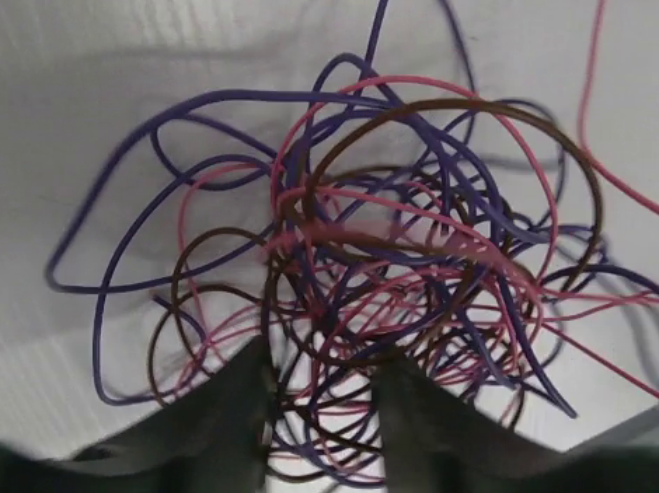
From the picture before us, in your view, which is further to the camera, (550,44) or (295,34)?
(550,44)

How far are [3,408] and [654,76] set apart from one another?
23.6 centimetres

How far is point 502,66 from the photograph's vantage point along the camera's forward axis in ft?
0.55

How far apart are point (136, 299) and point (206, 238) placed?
26mm

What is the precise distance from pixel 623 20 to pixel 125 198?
162 mm

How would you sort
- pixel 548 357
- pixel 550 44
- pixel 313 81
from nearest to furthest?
pixel 313 81 < pixel 550 44 < pixel 548 357

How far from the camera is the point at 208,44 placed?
13.4 cm

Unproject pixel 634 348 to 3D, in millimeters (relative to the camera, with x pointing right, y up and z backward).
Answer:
(149, -50, -266)

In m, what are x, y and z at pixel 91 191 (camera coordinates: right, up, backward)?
(-0.061, 0.014, -0.137)

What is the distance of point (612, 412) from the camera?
0.29 m

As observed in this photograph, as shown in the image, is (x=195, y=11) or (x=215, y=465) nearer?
(x=215, y=465)

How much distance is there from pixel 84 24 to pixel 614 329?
0.24m

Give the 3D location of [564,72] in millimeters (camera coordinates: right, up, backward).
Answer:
(74, 55, -178)

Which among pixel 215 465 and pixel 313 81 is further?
pixel 313 81

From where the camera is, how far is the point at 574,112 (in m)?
0.19

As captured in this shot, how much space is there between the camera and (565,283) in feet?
0.72

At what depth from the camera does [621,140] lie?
201 millimetres

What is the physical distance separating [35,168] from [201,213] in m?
0.04

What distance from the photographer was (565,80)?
18.0 cm

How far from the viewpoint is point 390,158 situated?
16.8 cm

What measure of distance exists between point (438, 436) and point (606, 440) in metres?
0.27

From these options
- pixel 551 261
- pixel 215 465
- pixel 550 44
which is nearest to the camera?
pixel 215 465

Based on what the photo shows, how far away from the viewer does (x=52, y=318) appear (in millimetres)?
146
